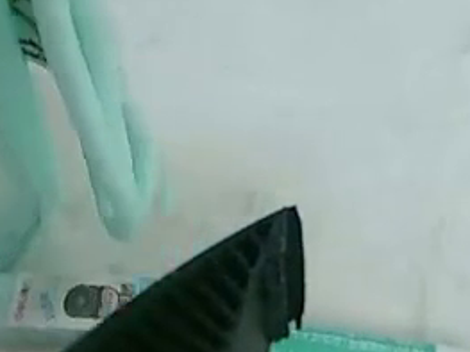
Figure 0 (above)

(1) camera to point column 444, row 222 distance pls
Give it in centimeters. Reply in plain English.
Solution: It's 24.6 cm away.
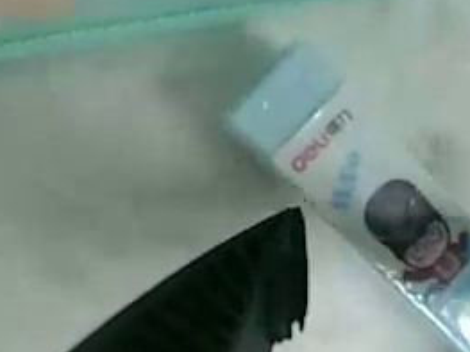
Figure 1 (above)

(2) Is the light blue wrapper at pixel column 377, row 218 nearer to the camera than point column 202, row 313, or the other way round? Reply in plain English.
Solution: Point column 202, row 313, by the look of it.
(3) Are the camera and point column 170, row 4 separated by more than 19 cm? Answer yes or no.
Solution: no
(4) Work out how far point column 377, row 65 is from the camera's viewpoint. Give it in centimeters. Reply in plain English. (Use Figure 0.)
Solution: 27.4 cm, roughly.
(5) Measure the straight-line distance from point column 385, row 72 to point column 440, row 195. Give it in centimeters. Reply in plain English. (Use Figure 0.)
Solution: About 5.0 cm.
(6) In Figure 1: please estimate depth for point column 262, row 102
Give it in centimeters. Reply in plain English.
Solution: Looks like 13.5 cm.
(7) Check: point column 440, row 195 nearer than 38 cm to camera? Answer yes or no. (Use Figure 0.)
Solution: yes
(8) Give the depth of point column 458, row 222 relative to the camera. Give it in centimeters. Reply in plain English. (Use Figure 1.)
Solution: It's 14.1 cm away.
